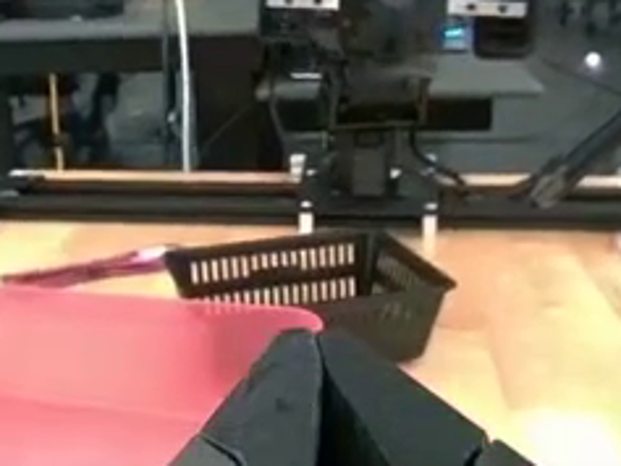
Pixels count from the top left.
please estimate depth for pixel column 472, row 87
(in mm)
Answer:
1074
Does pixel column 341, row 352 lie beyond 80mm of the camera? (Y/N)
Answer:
Y
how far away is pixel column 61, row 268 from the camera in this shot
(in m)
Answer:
0.648
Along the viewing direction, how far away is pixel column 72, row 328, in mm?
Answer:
453
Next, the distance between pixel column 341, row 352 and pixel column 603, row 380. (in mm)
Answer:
451
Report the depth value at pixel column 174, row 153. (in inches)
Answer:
44.1
